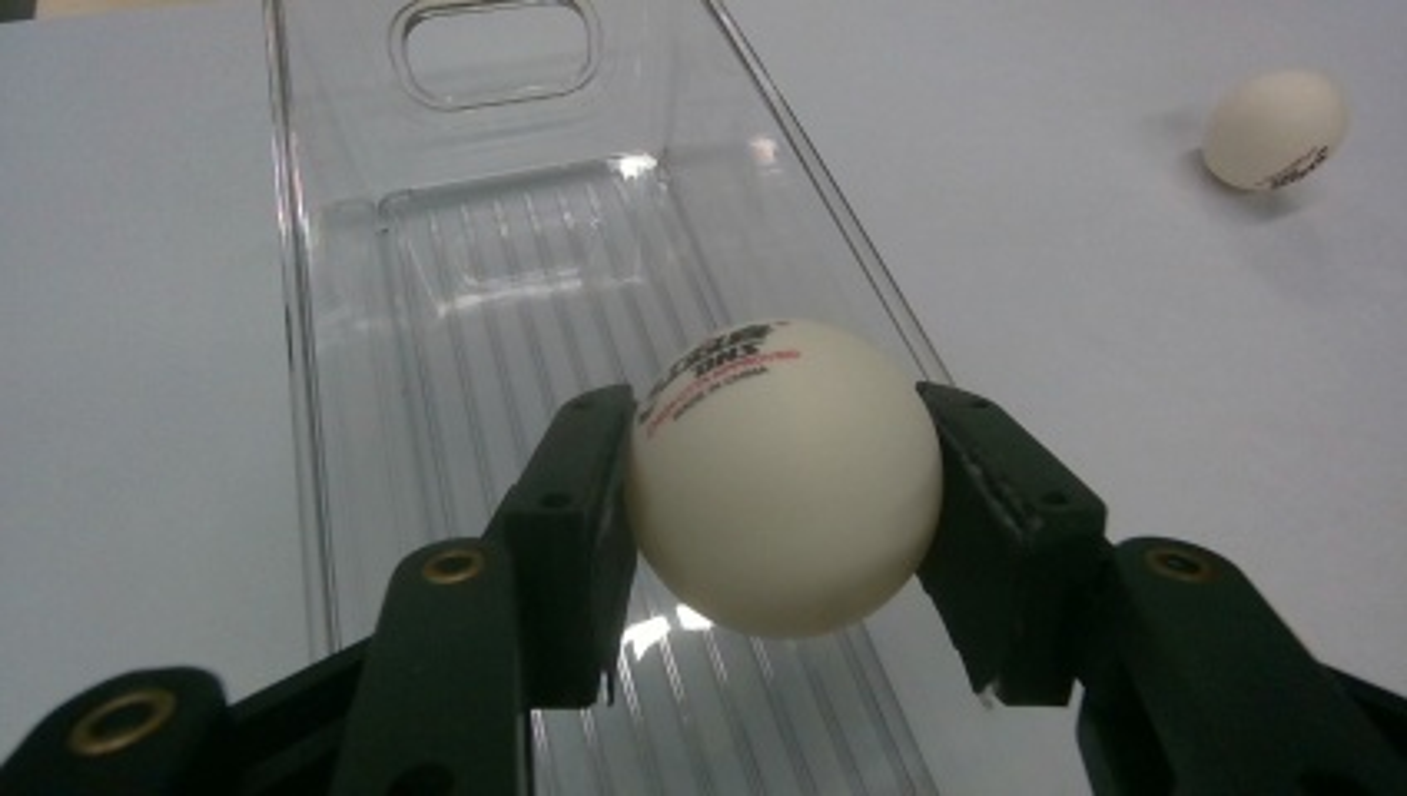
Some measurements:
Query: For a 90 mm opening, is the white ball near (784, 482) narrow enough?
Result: yes
